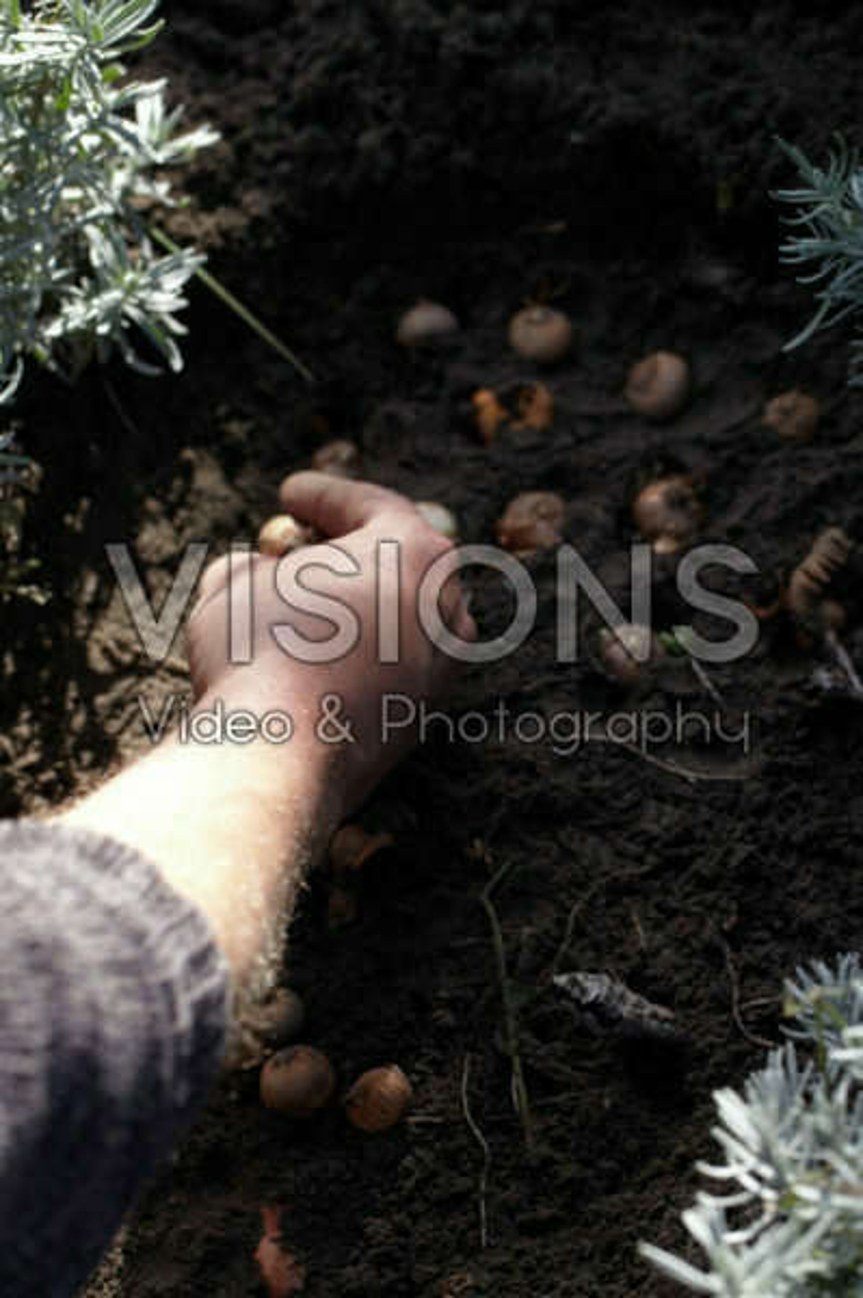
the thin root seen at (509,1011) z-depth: 64.0 cm
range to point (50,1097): 44.4 cm
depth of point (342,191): 79.3 cm
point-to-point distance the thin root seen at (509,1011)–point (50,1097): 23.2 cm
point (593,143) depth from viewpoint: 77.7 cm
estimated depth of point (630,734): 69.0 cm
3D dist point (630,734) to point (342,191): 28.2 cm
